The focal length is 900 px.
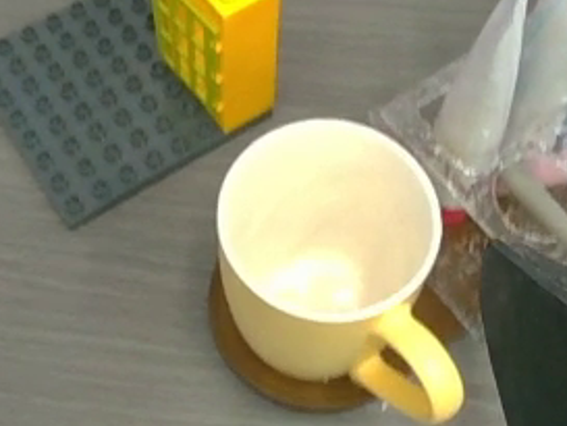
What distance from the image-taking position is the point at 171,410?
420 mm

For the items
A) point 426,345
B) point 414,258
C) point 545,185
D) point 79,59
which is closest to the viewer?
point 426,345

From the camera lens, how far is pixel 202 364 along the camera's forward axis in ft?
1.41

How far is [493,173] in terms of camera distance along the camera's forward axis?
1.200 feet

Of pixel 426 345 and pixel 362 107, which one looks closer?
pixel 426 345

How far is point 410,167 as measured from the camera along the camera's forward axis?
33.7 centimetres

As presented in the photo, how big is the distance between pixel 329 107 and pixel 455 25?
0.10 meters

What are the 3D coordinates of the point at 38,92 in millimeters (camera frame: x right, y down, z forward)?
(-136, -67, 486)

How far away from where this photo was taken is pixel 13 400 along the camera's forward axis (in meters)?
0.42

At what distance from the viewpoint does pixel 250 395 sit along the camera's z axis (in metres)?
0.42

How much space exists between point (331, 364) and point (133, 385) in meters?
0.11

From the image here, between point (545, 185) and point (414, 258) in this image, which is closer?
point (414, 258)

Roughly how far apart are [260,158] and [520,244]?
10.5 cm

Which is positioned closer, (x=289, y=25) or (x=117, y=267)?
(x=117, y=267)

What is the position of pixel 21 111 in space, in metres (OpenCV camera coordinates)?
(-0.142, -0.055, 0.478)

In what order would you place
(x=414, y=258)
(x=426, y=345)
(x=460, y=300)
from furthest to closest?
(x=460, y=300)
(x=414, y=258)
(x=426, y=345)

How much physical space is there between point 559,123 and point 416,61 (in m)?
0.15

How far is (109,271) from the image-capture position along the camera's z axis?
45.0cm

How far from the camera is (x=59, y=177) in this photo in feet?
1.52

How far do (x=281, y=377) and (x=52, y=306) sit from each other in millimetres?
122

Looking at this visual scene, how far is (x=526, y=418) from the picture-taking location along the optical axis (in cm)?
13.1

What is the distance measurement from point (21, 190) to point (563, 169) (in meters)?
0.27

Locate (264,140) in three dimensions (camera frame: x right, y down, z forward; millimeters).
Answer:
(-7, -28, 340)
